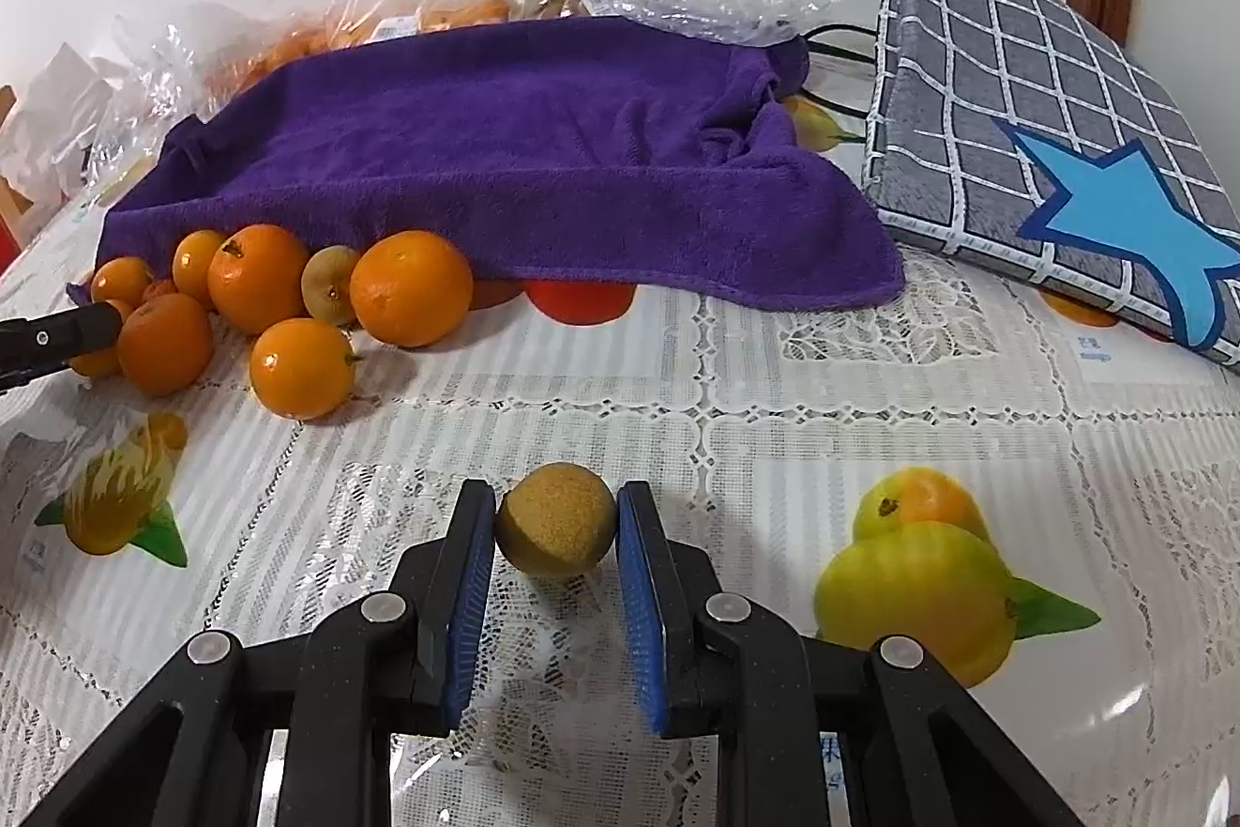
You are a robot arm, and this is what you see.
[request] Suppose a fan blew on the oranges from the side that faces away from the centre of the picture. Which way would it get pushed, left or right?
[reply] right
[request] Suppose a lens blur is added that grows stronger with distance from the camera. Which of the oranges or the small round brownish fruit located at (x=556, y=534) would be less blurred?
[reply] the small round brownish fruit
[request] Suppose the image is cut down the middle and the two halves trade places. Would the oranges then sit in the left-hand half?
[reply] no
